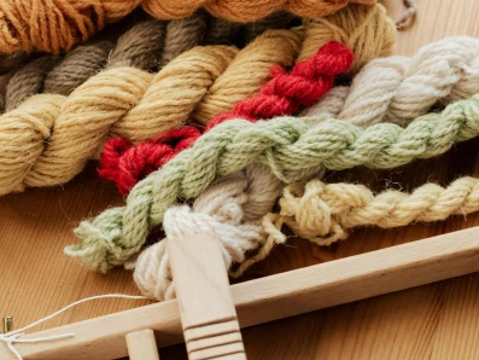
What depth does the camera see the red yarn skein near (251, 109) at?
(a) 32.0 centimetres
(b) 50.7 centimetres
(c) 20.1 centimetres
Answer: b
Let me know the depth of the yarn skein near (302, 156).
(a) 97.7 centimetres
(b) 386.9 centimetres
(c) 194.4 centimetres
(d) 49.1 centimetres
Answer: d
